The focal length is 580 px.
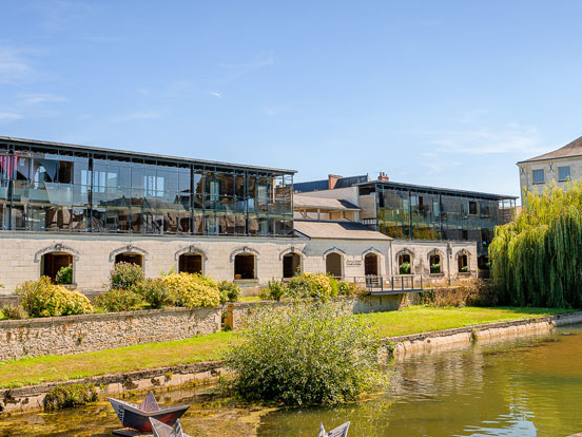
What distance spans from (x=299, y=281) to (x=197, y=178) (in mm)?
9386

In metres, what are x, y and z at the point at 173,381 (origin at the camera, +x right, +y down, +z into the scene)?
(-3.14, 4.33, 15.34)

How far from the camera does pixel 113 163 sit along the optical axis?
28414 mm

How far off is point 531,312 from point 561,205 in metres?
6.35

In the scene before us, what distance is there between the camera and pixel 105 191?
28.1 metres

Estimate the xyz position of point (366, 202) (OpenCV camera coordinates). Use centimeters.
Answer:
(544, -120, 4243)

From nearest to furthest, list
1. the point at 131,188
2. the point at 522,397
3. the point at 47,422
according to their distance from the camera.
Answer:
the point at 47,422
the point at 522,397
the point at 131,188

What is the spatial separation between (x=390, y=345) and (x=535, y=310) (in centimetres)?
1305

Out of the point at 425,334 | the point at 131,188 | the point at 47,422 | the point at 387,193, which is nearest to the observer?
the point at 47,422

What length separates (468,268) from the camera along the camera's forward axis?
46.3 metres

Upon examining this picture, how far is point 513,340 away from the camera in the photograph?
24527 millimetres

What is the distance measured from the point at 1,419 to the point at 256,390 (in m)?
5.73

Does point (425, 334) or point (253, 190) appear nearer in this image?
point (425, 334)

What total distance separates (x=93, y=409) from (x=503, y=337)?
60.5ft

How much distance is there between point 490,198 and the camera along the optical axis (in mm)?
50363

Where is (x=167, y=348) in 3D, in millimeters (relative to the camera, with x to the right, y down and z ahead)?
(-3838, 4022, 17795)

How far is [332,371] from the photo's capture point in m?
14.1

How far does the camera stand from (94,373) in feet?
47.2

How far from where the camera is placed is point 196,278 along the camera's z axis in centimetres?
2174

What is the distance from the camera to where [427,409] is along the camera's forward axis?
13.6 m

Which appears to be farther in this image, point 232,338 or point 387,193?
point 387,193

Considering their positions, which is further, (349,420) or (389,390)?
(389,390)

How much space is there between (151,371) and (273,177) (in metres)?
21.3
